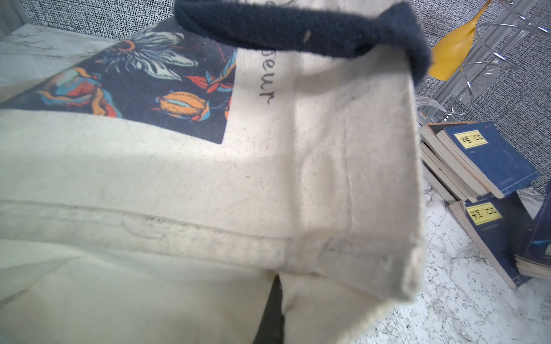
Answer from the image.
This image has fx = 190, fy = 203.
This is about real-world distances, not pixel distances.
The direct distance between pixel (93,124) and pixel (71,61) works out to 37.8 cm.
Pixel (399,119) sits 6.6 cm from the camera.
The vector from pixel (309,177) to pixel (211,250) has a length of 5.7 cm.
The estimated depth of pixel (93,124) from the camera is 10.0 cm.
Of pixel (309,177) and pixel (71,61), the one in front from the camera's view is pixel (309,177).
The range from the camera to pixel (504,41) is 48.2 cm.
